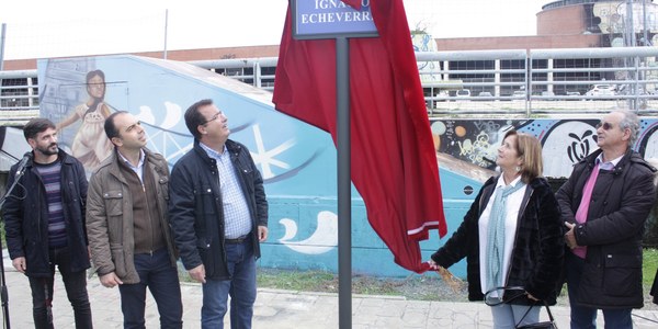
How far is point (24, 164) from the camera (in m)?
3.940
